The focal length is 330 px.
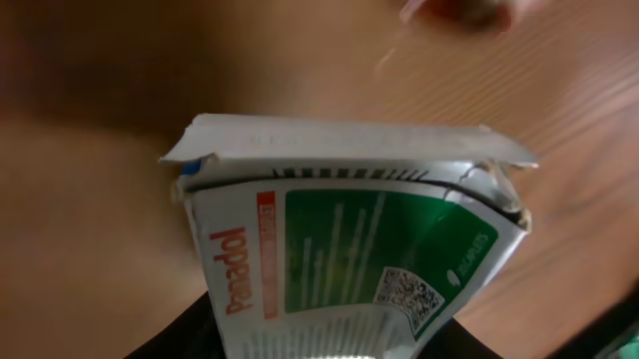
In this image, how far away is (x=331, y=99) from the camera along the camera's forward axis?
0.171m

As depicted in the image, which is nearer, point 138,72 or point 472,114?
point 138,72

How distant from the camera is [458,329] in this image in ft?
0.207

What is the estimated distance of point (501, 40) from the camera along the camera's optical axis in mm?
198

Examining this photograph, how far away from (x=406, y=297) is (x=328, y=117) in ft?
0.403

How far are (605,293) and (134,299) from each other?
1.365ft

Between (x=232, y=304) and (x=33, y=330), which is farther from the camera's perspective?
(x=33, y=330)

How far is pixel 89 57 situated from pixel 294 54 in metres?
0.087

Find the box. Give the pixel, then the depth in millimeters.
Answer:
[349,239], 59 millimeters

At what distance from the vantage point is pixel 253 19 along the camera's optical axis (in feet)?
0.486

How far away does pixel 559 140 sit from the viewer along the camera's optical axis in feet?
0.786

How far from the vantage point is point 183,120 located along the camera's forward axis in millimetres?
150

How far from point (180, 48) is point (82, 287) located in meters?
0.123

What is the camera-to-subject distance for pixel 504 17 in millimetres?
194

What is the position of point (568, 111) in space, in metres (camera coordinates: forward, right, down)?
(0.234, 0.180, -0.050)

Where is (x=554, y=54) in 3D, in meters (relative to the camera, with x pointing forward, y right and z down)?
(0.216, 0.156, -0.085)

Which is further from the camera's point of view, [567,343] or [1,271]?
[567,343]

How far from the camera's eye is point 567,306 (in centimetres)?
30.5
